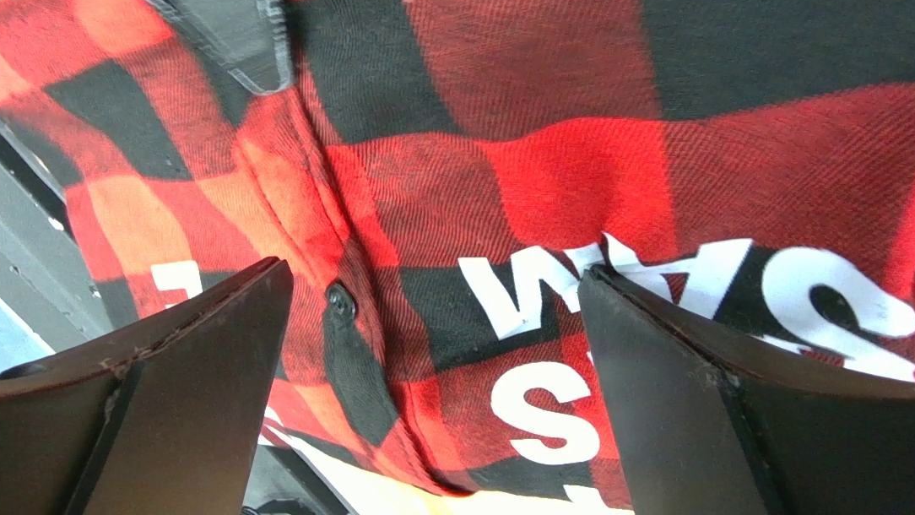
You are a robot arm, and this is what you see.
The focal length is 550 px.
Input: Would the gripper have to move left or right to meet the shirt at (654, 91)?
(A) left
(B) right
Output: (B) right
